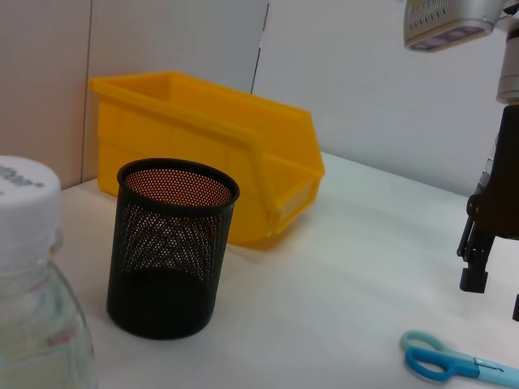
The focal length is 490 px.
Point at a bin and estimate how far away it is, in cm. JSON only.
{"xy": [220, 138], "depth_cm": 43.3}
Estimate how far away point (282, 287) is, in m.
0.426
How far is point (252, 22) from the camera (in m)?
0.786
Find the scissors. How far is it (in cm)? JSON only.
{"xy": [454, 365], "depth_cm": 36.4}
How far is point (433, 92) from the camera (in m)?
0.761
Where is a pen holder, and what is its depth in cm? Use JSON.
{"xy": [172, 244], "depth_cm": 31.4}
